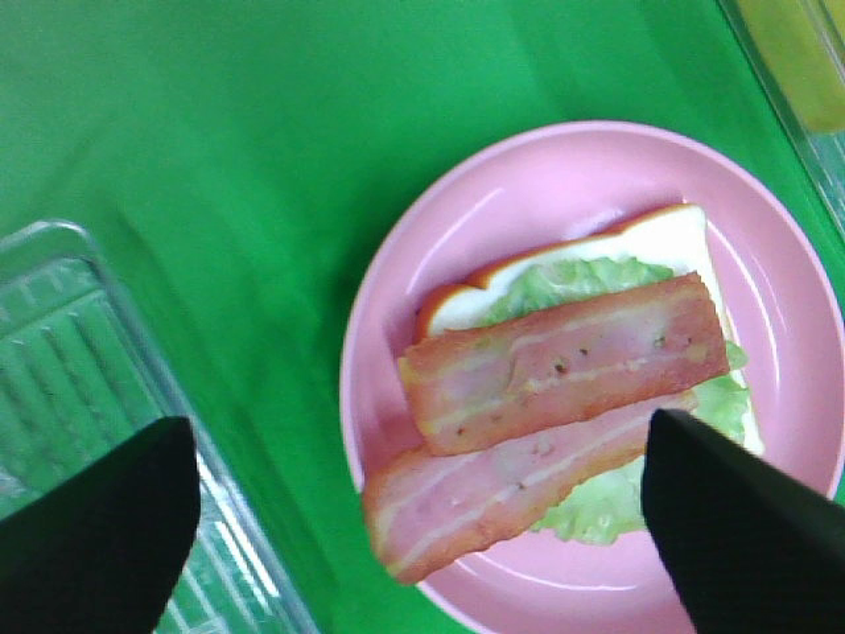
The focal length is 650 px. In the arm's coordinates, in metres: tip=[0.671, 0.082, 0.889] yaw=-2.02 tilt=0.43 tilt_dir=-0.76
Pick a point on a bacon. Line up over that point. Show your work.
Bacon: pixel (568, 363)
Where the gripper would land: (364, 385)
Offset right in the picture ≈ 0.077 m
Offset up in the picture ≈ 0.009 m
Picture right, in the arm's axes = (cos(yaw), sin(yaw)) = (cos(-2.02), sin(-2.02)) = (-0.434, -0.901)
Picture up, in the arm's axes = (-sin(yaw), cos(yaw)) = (0.901, -0.434)
Move = offset right × picture right + offset up × picture up = 0.077 × (-0.434, -0.901) + 0.009 × (0.901, -0.434) = (-0.025, -0.073) m
Target = tip + move = (0.671, 0.082) + (-0.025, -0.073) = (0.646, 0.009) m
Length of the move = √((-0.025)² + (-0.073)²) = 0.077 m
Lined up before moving (within 0.02 m)? 0.077 ≥ 0.02, so no
